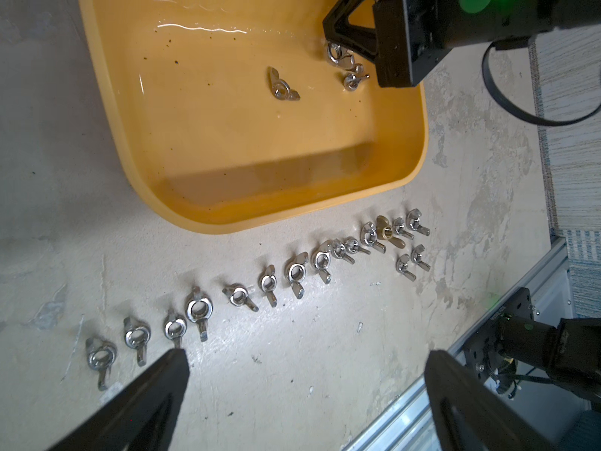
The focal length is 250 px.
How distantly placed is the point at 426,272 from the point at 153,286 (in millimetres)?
314

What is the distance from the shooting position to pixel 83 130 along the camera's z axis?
0.576ft

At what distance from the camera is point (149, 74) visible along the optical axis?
188mm

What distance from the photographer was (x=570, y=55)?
43.8cm

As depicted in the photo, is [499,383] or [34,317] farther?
[499,383]

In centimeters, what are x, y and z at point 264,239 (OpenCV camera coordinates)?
(-3.3, 1.2, 23.3)

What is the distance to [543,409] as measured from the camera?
476mm

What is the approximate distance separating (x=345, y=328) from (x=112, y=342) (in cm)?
20.5

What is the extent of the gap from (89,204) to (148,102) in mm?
79

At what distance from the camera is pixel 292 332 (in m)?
0.248

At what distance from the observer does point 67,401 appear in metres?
0.175

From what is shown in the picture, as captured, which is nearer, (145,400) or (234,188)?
(145,400)

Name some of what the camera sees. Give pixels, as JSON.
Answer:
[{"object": "wing nut", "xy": [340, 55]}]

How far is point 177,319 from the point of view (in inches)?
7.92

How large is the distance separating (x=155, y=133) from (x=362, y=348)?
283 millimetres

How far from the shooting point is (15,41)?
0.160m

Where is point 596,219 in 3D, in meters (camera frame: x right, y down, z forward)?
(0.603, -0.012, 0.489)

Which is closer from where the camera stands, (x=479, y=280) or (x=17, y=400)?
(x=17, y=400)
